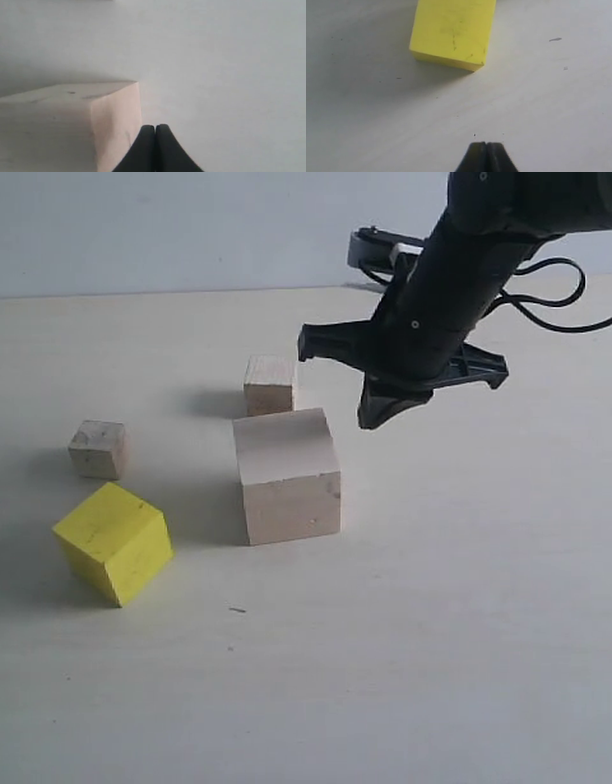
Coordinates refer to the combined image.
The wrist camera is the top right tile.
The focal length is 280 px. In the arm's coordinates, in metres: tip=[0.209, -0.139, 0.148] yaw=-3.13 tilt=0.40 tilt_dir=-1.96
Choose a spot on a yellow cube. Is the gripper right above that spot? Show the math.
Yellow cube: pixel (453, 23)
Going straight down, the gripper lands at: (460, 120)
Error right in the image ≈ -0.010 m
Error up in the image ≈ 0.084 m
Image right, in the arm's axes = (cos(yaw), sin(yaw)) = (cos(-3.13), sin(-3.13)) = (-1.000, -0.012)
Image up, in the arm's axes = (-sin(yaw), cos(yaw)) = (0.012, -1.000)
Move = error right × image right + error up × image up = -0.010 × (-1.000, -0.012) + 0.084 × (0.012, -1.000) = (0.011, -0.084) m
New position = tip + move = (0.209, -0.139) + (0.011, -0.084) = (0.220, -0.223) m
Distance to move = √(0.011² + (-0.084)²) = 0.085 m
Lined up (within 0.02 m)? 0.085 ≥ 0.02, so no
